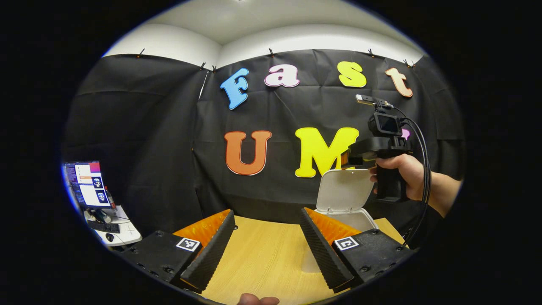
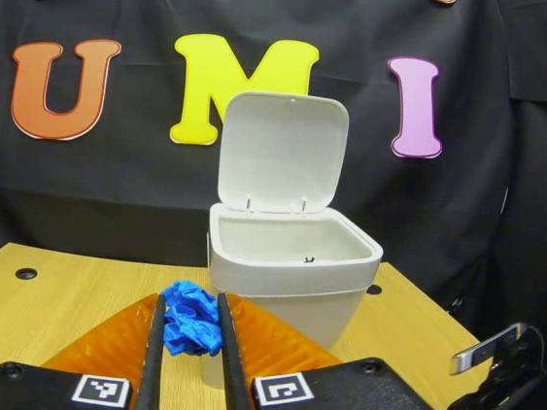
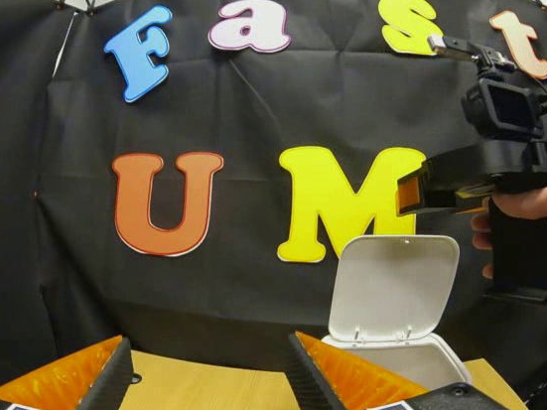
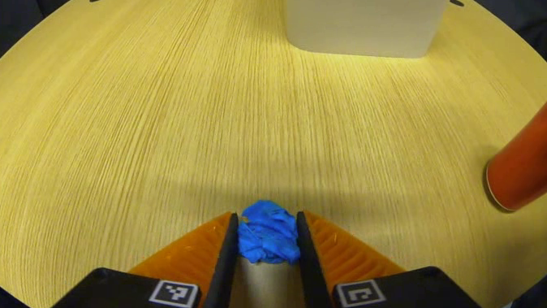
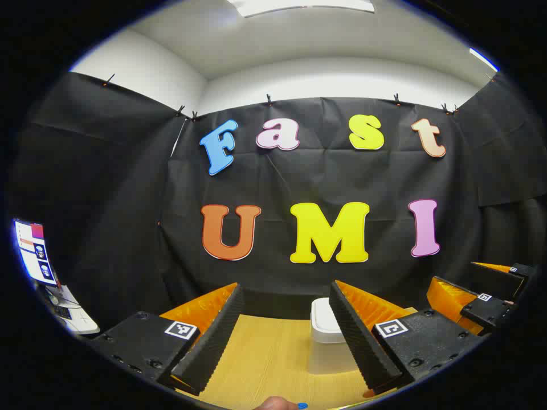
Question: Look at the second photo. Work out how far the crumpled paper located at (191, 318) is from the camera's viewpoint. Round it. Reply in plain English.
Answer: The crumpled paper located at (191, 318) sits 0.13 meters from the camera.

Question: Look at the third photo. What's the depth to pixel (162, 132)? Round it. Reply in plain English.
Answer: Pixel (162, 132) has a depth from the camera of 0.73 meters.

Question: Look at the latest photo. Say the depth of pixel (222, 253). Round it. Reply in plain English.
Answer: The distance from the camera to pixel (222, 253) is 0.84 meters.

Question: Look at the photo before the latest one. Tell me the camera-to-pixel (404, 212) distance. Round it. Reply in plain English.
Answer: Pixel (404, 212) sits 0.15 meters from the camera.

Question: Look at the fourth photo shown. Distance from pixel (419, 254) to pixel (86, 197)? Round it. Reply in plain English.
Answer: Pixel (419, 254) lies at a distance from pixel (86, 197) of about 0.23 meters.

